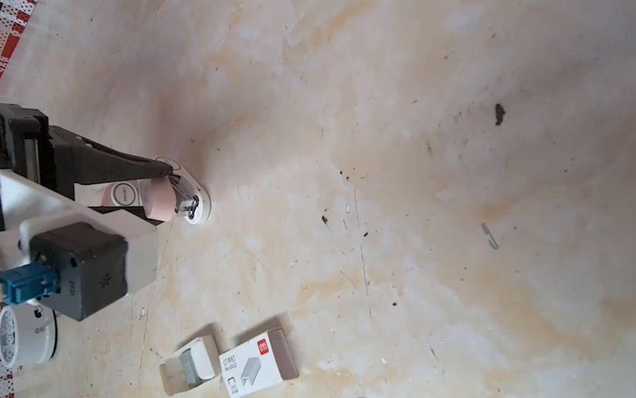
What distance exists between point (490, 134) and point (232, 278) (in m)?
0.192

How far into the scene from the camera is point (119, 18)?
0.380 m

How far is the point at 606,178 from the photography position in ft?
0.475

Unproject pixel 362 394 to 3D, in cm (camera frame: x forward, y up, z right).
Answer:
(19.9, -10.5, 2.5)

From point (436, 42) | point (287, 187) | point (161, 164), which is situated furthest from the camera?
point (161, 164)

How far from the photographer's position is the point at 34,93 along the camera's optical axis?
539 millimetres

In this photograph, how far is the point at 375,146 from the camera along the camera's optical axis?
0.202m

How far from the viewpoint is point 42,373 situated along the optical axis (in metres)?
0.505

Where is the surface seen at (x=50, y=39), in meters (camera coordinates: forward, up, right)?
(0.498, 0.211, -0.381)

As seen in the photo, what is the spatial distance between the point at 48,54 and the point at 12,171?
1.418 feet

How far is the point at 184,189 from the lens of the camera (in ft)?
0.900

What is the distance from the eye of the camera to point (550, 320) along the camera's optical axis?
5.98 inches

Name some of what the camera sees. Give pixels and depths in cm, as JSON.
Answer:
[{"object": "staples", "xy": [191, 367], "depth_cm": 28.3}]

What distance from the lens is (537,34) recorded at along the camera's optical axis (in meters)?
0.161

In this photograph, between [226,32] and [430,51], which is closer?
[430,51]

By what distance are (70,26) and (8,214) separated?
1.269 ft

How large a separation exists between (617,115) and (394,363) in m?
0.141

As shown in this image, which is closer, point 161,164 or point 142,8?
point 161,164
